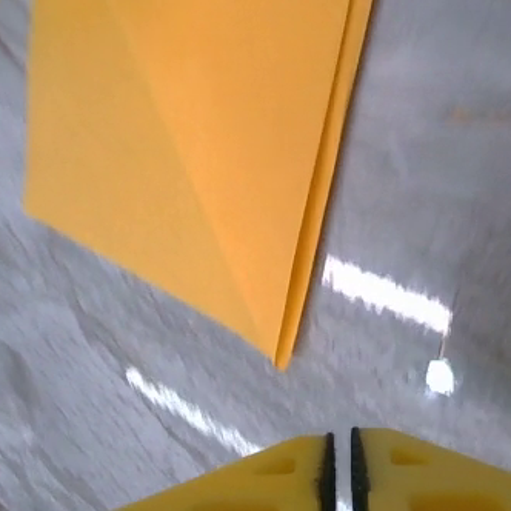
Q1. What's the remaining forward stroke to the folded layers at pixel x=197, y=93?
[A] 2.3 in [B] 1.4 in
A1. [A] 2.3 in

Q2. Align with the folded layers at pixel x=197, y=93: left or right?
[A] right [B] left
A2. [B] left

